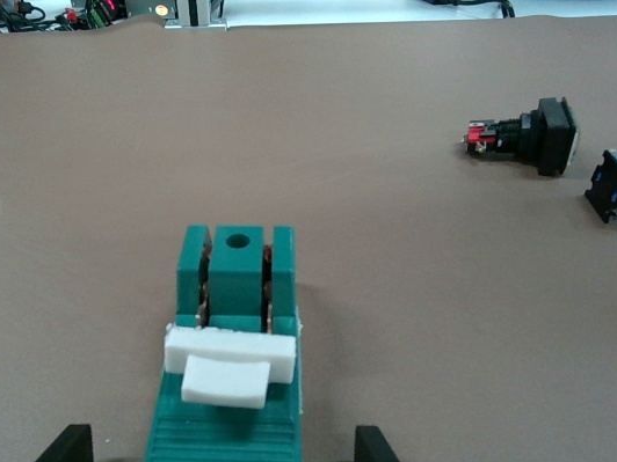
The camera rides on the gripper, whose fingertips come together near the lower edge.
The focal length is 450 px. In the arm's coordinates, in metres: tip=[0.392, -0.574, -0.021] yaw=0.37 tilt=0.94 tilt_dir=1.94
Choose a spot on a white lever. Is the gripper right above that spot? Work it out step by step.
White lever: pixel (225, 367)
Where the gripper would land: (224, 452)
Offset right in the image ~ 0.004 m
Offset up in the image ~ -0.003 m
Image right, in the arm's axes = (cos(yaw), sin(yaw)) = (cos(0.37), sin(0.37)) = (0.932, 0.362)
Image up, in the arm's axes = (-sin(yaw), cos(yaw)) = (-0.362, 0.932)
Move = offset right * image right + offset up * image up = 0.004 * (0.932, 0.362) + (-0.003) * (-0.362, 0.932) = (0.005, -0.001) m
Target = tip + move = (0.392, -0.574) + (0.005, -0.001) = (0.397, -0.575) m
Distance to move = sqrt(0.005**2 + (-0.001)**2) = 0.005 m
Lined up (within 0.02 m)? 0.005 < 0.02, so yes
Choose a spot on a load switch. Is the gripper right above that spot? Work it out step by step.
Load switch: pixel (226, 401)
Where the gripper would land: (224, 452)
Offset right in the image ~ 0.004 m
Offset up in the image ~ -0.014 m, ignoring height (the point only appears above the landing spot because of the viewpoint)
Image right, in the arm's axes = (cos(yaw), sin(yaw)) = (cos(0.37), sin(0.37)) = (0.932, 0.362)
Image up, in the arm's axes = (-sin(yaw), cos(yaw)) = (-0.362, 0.932)
Move = offset right * image right + offset up * image up = 0.004 * (0.932, 0.362) + (-0.014) * (-0.362, 0.932) = (0.009, -0.012) m
Target = tip + move = (0.392, -0.574) + (0.009, -0.012) = (0.401, -0.586) m
Distance to move = sqrt(0.009**2 + (-0.012)**2) = 0.015 m
Lined up (within 0.02 m)? 0.015 < 0.02, so yes
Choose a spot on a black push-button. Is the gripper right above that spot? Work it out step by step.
Black push-button: pixel (529, 137)
Where the gripper would land: (224, 452)
Offset right in the image ~ 0.195 m
Offset up in the image ~ 0.198 m
Image right, in the arm's axes = (cos(yaw), sin(yaw)) = (cos(0.37), sin(0.37)) = (0.932, 0.362)
Image up, in the arm's axes = (-sin(yaw), cos(yaw)) = (-0.362, 0.932)
Move = offset right * image right + offset up * image up = 0.195 * (0.932, 0.362) + 0.198 * (-0.362, 0.932) = (0.110, 0.255) m
Target = tip + move = (0.392, -0.574) + (0.110, 0.255) = (0.502, -0.319) m
Distance to move = sqrt(0.110**2 + 0.255**2) = 0.278 m
Lined up (within 0.02 m)? 0.278 >= 0.02, so no
